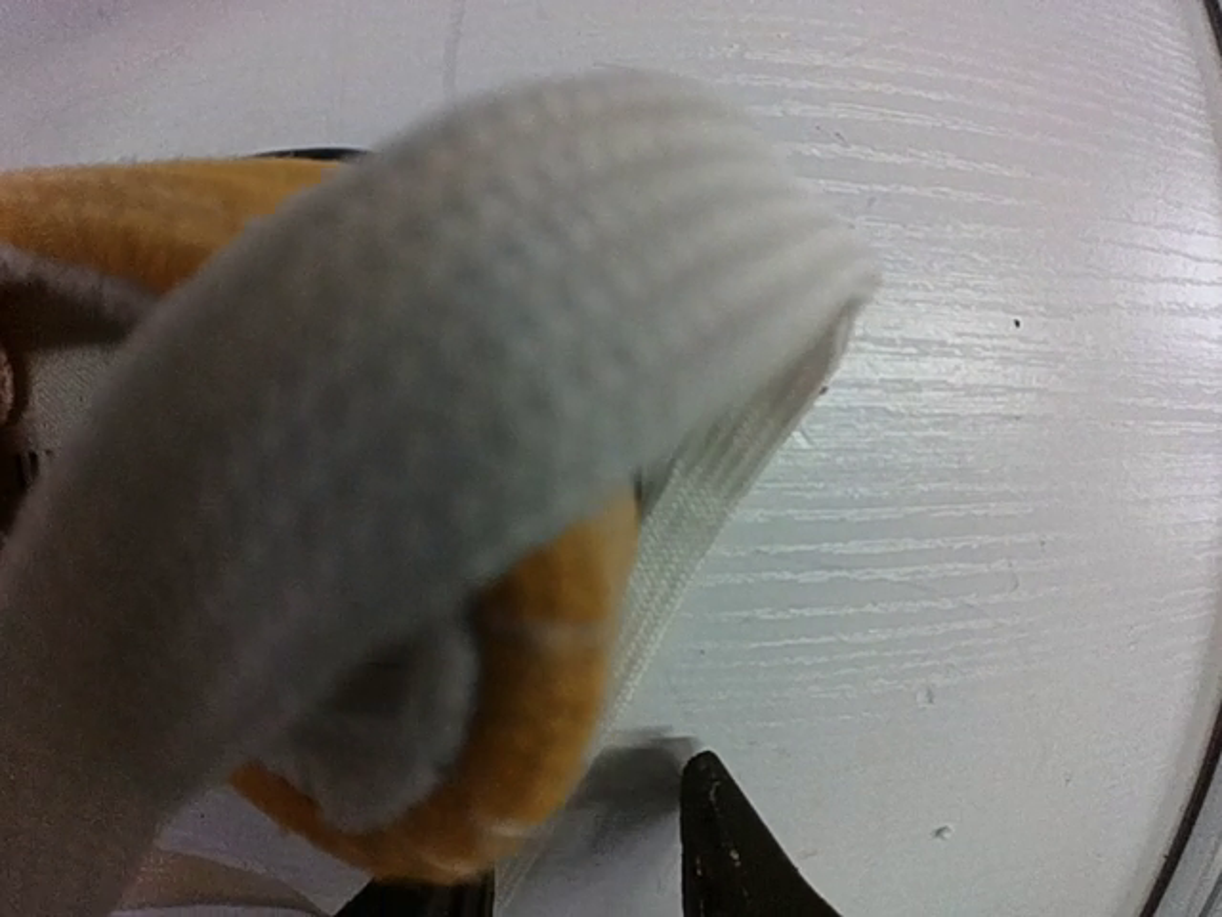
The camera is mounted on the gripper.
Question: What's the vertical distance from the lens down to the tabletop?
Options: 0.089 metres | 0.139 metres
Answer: 0.089 metres

